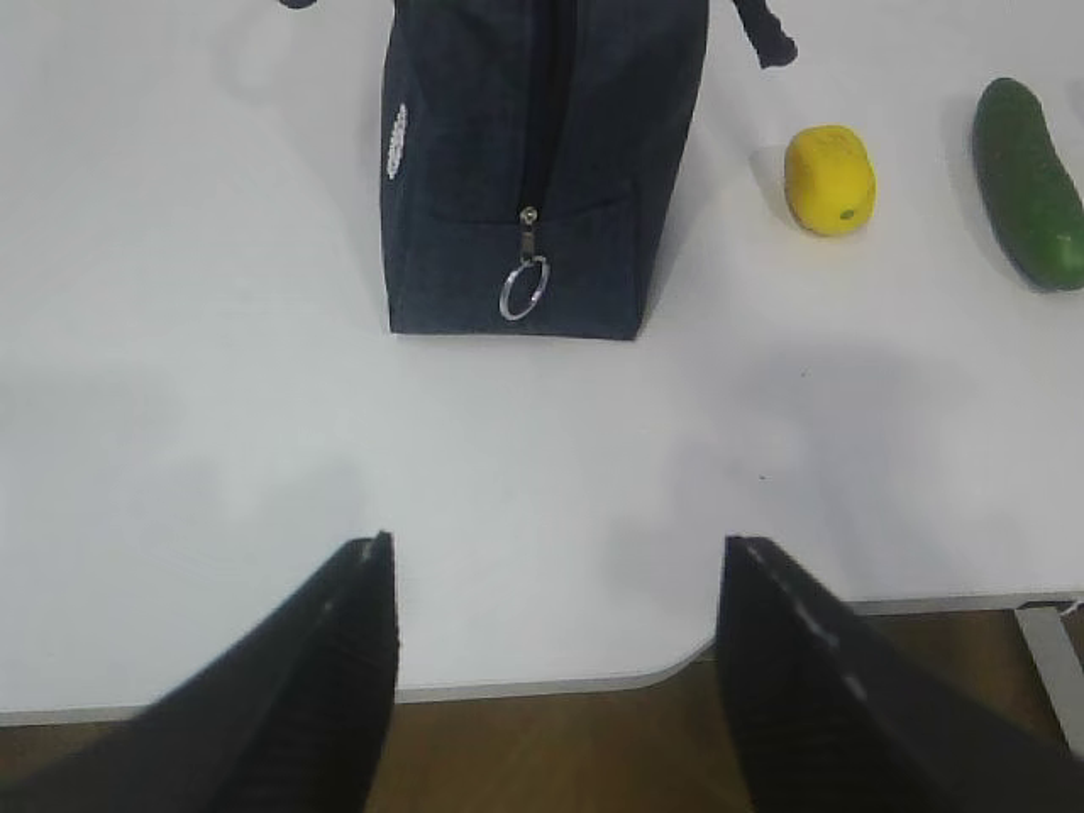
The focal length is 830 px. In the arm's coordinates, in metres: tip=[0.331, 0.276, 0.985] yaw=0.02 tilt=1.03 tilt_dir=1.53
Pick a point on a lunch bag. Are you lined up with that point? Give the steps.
Lunch bag: pixel (534, 154)
Spot straight below the gripper: below the picture
Offset right in the picture ~ 0.002 m
Offset up in the picture ~ 0.218 m
Picture right, in the arm's axes = (cos(yaw), sin(yaw)) = (cos(0.02), sin(0.02)) = (1.000, 0.020)
Picture up, in the arm's axes = (-sin(yaw), cos(yaw)) = (-0.020, 1.000)
Move = offset right * picture right + offset up * picture up = 0.002 * (1.000, 0.020) + 0.218 * (-0.020, 1.000) = (-0.002, 0.218) m
Goal = tip + move = (0.331, 0.276) + (-0.002, 0.218) = (0.329, 0.494) m
Length of the move = sqrt((-0.002)**2 + 0.218**2) = 0.218 m
Lined up (within 0.02 m)? 0.218 >= 0.02, so no
